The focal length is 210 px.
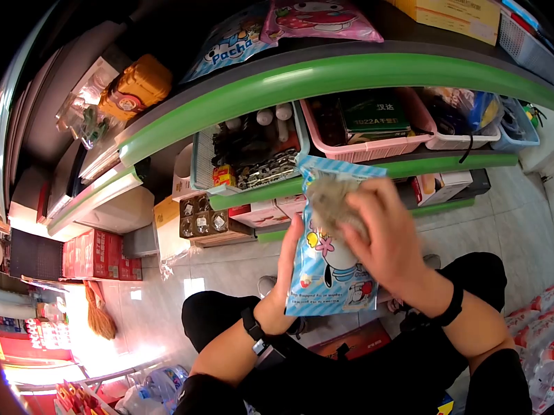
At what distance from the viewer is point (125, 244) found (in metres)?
1.137

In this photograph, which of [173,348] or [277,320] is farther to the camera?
[173,348]

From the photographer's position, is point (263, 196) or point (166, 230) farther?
point (166, 230)

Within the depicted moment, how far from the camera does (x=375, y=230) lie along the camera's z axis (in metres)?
0.210

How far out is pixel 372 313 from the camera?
29.22 inches

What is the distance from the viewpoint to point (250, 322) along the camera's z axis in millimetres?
286

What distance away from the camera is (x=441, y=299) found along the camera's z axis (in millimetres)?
199

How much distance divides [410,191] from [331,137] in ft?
1.527

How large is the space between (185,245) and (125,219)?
427 millimetres

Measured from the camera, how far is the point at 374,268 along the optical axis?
22.6 centimetres

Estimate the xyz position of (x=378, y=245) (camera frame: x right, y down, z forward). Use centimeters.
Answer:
(11.1, 4.1, 21.2)

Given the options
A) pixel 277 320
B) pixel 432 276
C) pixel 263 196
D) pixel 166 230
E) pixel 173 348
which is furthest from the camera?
pixel 173 348

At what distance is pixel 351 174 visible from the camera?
11.55 inches

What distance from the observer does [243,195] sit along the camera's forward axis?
1.584 ft

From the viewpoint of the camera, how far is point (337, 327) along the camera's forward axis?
79.4 centimetres

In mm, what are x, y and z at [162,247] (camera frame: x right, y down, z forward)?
(-526, 172, 866)

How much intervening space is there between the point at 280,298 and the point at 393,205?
191 millimetres

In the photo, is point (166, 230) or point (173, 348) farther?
point (173, 348)

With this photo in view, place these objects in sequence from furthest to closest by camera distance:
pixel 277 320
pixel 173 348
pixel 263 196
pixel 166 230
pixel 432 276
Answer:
1. pixel 173 348
2. pixel 166 230
3. pixel 263 196
4. pixel 277 320
5. pixel 432 276

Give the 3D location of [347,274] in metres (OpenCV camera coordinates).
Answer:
(0.092, 0.088, 0.261)

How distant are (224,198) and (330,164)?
30.4cm

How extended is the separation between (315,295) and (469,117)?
1.494ft

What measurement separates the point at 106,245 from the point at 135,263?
0.276 m
